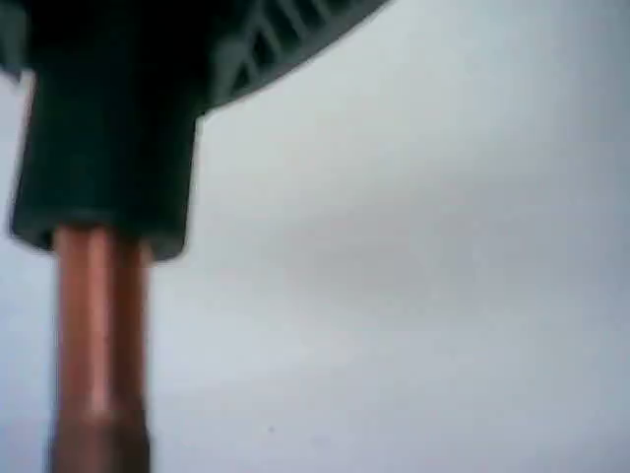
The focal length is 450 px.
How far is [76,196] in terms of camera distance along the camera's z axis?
2.71 inches

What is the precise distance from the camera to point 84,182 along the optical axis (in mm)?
69

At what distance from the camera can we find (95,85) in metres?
0.073

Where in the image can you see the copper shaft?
(97,335)

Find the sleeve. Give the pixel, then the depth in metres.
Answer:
(108,149), 0.071 metres
